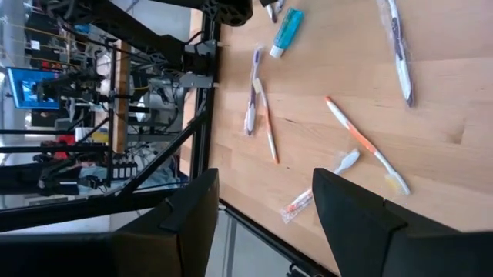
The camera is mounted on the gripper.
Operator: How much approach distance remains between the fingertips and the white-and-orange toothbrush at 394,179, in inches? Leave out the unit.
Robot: 7.5
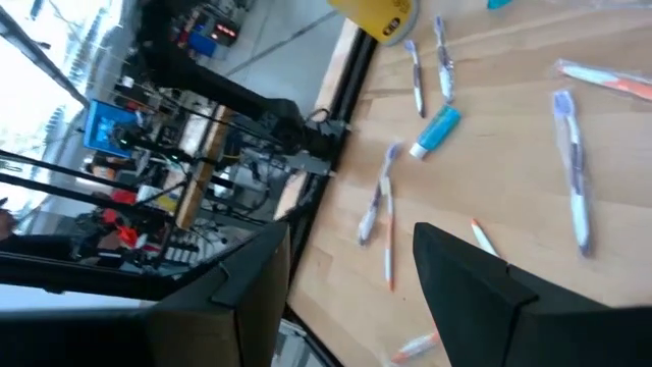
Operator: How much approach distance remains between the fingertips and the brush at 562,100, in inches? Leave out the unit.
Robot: 11.4
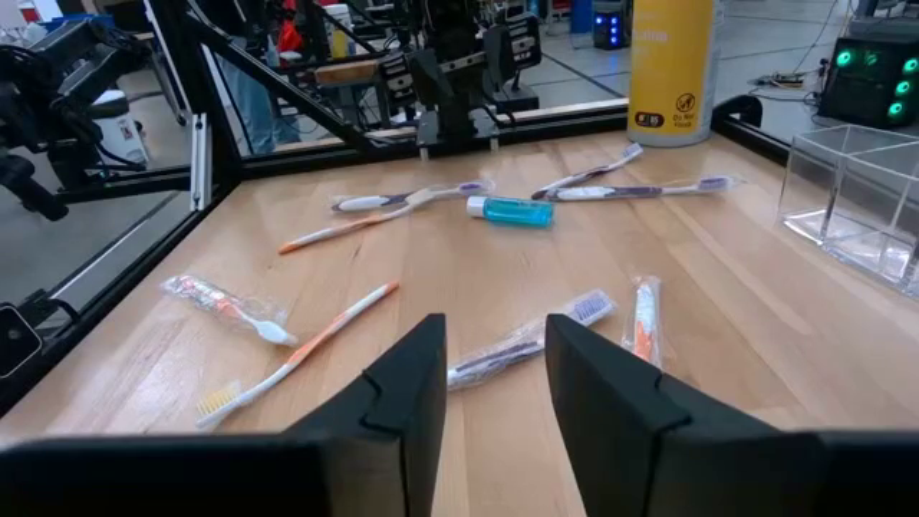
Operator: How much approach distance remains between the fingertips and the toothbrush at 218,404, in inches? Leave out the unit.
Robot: 6.2
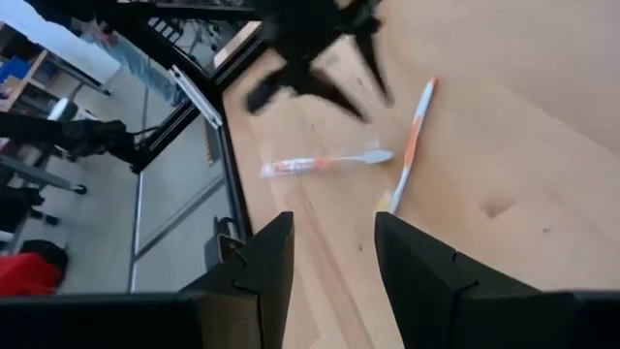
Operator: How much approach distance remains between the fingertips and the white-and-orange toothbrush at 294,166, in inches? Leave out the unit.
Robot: 12.3
